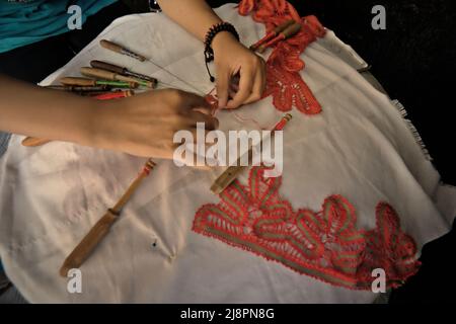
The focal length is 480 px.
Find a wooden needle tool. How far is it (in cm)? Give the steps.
Location: (102, 226)
Edge pixels: (62, 275), (154, 162)
Span in pixels = √((154 - 62)² + (275 - 162)²) = 146 px
True span ≈ 16.1 cm
Distance = focal length × true span / span in pixels = 480 × 16.1 / 146 = 52.9 cm
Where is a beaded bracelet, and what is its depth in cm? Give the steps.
Location: (211, 37)
Edge pixels: (209, 78), (224, 22)
Span in pixels = √((224 - 209)² + (78 - 22)²) = 58 px
True span ≈ 7.9 cm
Distance = focal length × true span / span in pixels = 480 × 7.9 / 58 = 65.4 cm
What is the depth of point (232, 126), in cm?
61.4
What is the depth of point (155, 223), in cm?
54.8
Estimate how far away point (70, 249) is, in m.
0.533
